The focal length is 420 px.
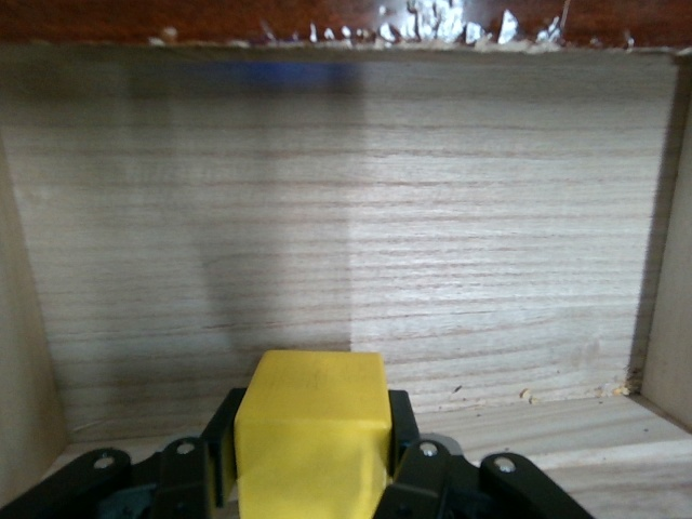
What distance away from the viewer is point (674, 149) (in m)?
0.20

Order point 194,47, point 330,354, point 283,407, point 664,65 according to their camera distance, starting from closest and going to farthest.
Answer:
point 194,47 < point 283,407 < point 330,354 < point 664,65

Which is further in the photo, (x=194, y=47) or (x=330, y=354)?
(x=330, y=354)

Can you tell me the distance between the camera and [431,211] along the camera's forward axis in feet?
0.65

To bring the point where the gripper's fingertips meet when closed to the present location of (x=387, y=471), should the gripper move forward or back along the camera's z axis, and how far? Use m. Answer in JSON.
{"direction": "back", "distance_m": 0.031}

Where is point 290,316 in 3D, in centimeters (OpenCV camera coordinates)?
(-2.8, 2.6, 20.1)

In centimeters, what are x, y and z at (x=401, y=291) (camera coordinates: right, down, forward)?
(2.6, 1.5, 20.5)

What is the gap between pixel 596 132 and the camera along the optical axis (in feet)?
0.65

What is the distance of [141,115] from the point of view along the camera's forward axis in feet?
0.57

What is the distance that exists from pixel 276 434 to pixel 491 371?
133 millimetres

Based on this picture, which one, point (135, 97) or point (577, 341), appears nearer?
point (135, 97)

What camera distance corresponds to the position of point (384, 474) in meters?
0.13

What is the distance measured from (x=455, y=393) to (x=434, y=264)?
2.81 inches

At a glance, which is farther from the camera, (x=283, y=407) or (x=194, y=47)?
(x=283, y=407)

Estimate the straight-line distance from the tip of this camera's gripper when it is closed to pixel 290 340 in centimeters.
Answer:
4.9

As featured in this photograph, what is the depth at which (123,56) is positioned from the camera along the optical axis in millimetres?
169

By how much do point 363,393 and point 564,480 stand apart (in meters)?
0.11

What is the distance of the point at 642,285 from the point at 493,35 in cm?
18.2

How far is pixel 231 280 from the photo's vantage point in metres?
0.20

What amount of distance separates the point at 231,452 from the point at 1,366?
107 millimetres

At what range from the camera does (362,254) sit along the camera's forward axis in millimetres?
199

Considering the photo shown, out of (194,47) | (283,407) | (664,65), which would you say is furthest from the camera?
(664,65)

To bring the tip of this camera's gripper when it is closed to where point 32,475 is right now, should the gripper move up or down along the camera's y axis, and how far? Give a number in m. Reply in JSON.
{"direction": "down", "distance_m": 0.031}

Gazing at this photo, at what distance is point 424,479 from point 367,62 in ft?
0.52

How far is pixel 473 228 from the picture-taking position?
0.662 ft

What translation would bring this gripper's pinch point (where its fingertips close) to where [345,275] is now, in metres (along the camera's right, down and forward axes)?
(0.009, -0.053, 0.036)

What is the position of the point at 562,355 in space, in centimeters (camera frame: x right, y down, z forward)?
(11.5, 5.0, 22.2)
